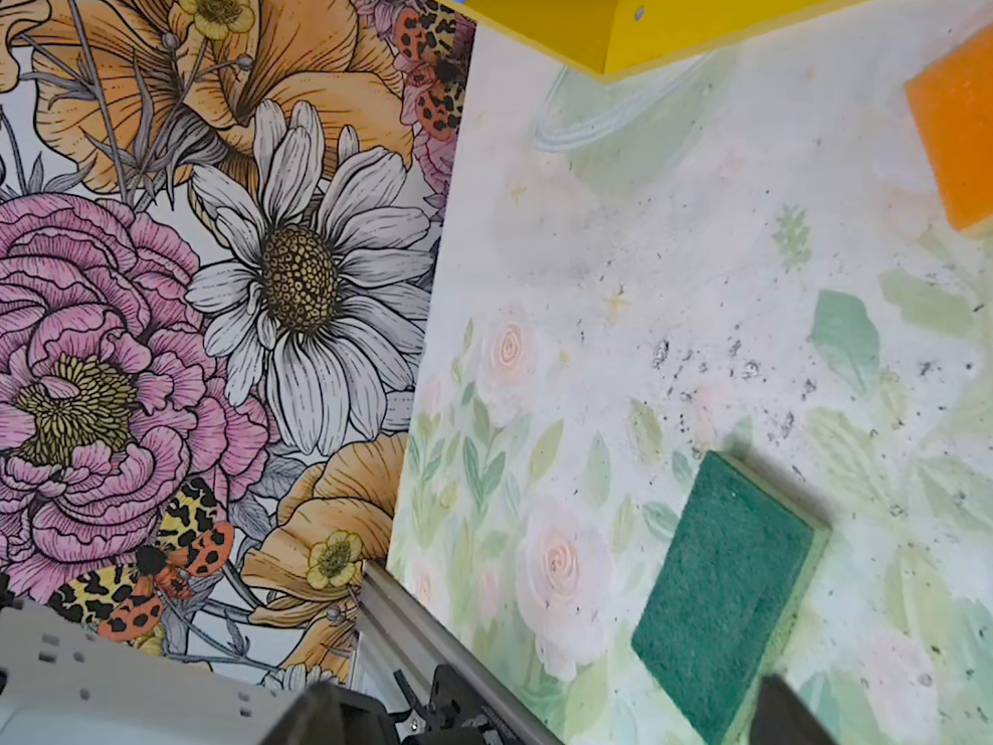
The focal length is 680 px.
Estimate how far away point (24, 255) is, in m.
0.58
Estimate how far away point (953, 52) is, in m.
0.28
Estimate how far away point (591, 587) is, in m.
0.44
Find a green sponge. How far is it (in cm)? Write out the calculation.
Pixel: (746, 548)
Opposite edges: (680, 709), (768, 489)
Span in pixels = √((768 − 680)² + (709 − 489)²) = 237 px
Physical span ≈ 11.6 cm
Distance from the camera = focal length × physical span ÷ span in pixels = 680 × 11.6 ÷ 237 = 33.3 cm
